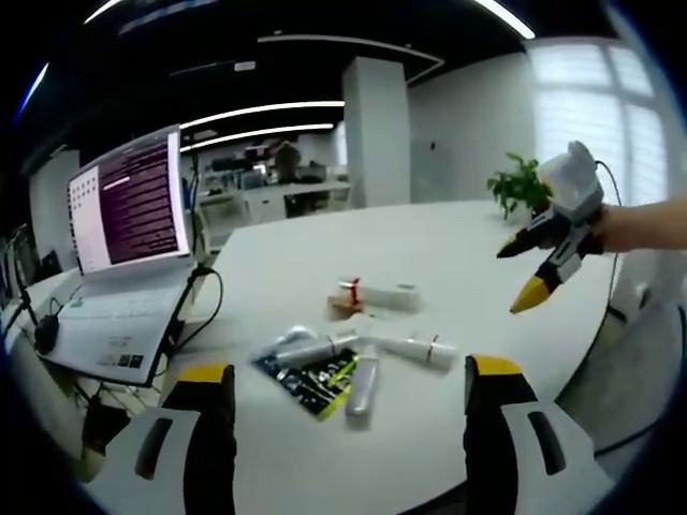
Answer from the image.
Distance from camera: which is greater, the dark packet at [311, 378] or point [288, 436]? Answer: dark packet at [311, 378]
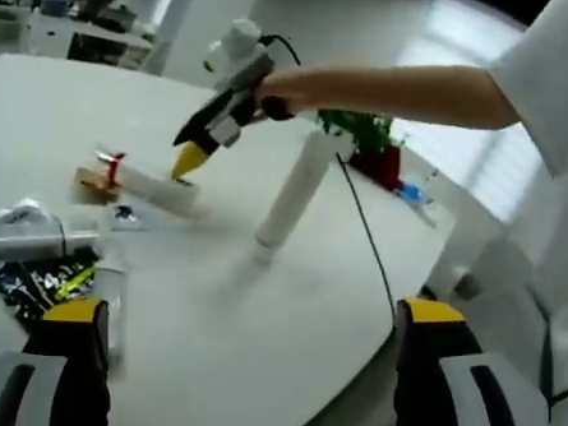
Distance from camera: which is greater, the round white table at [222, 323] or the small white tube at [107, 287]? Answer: round white table
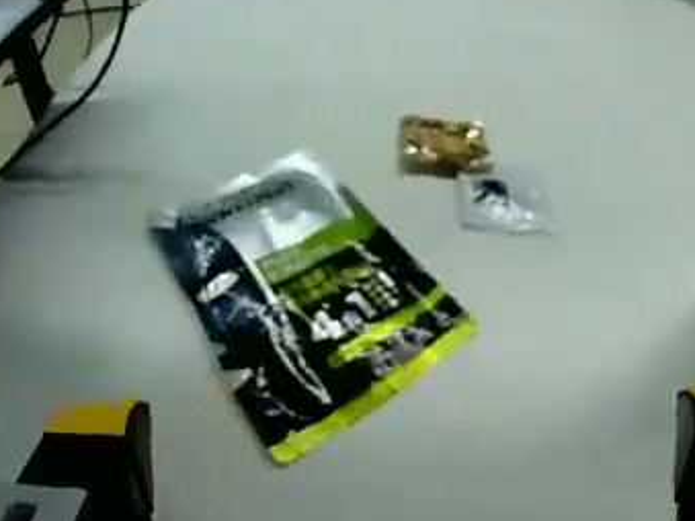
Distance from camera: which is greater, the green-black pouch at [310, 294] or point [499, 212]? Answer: point [499, 212]
